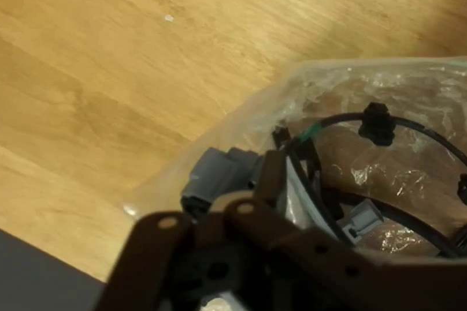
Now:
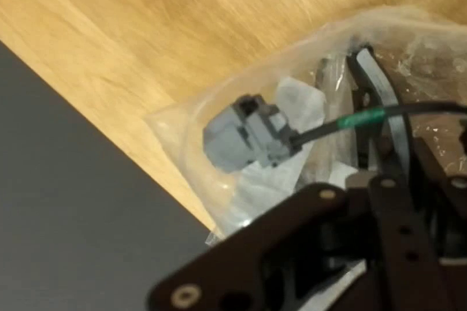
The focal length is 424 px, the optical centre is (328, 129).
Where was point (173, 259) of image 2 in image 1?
out of view
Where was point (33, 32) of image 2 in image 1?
out of view
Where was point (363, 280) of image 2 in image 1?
on the gripper
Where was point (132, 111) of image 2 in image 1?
[87, 233]
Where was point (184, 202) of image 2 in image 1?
hidden
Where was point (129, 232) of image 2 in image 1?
out of view
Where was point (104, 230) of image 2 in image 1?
out of view
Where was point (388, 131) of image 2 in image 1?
moved
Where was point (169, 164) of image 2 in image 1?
hidden
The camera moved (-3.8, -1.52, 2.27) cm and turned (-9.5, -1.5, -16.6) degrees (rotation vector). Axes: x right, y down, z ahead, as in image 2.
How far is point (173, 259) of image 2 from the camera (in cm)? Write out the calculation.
Match in image 1: out of view, so can't triangulate
Depth by eye ≈ 35.2 cm
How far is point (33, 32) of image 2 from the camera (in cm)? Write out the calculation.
Match in image 1: out of view, so can't triangulate
Depth by eye ≈ 30.1 cm
